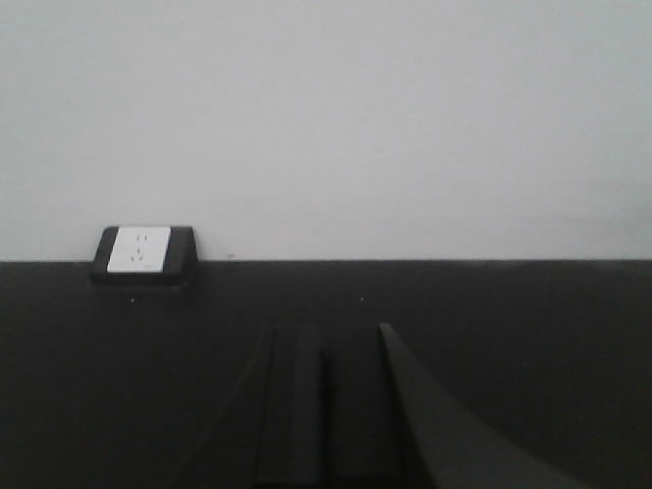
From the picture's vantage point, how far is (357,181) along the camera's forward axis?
30.94 inches

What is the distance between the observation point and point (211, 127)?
0.759 meters

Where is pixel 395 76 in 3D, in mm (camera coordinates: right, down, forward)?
(100, -216, 722)

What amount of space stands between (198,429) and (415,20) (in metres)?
0.579

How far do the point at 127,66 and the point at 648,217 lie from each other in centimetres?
81.9

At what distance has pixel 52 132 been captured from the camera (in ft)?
2.520

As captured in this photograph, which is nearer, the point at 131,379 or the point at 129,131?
the point at 131,379

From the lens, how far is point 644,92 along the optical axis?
28.28 inches

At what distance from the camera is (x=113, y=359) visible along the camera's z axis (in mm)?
628

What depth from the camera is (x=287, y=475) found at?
72mm

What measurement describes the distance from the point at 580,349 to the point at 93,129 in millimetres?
739

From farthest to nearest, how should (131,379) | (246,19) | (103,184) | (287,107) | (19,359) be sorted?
1. (103,184)
2. (287,107)
3. (246,19)
4. (19,359)
5. (131,379)

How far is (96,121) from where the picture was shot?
2.491 ft

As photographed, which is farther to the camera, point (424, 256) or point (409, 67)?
point (424, 256)

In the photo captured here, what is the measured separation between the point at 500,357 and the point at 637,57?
458mm

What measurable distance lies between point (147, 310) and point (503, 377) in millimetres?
483

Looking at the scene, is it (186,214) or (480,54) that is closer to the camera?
(480,54)

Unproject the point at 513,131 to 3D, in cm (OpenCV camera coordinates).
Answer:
(27.8, -14.2, 74.8)

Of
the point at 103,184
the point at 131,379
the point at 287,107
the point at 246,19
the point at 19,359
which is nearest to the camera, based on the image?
the point at 131,379

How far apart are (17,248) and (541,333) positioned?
0.822 metres

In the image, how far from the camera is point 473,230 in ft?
2.670

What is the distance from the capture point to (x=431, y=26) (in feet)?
2.282

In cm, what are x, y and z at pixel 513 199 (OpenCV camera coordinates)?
(29.4, -4.5, 79.0)
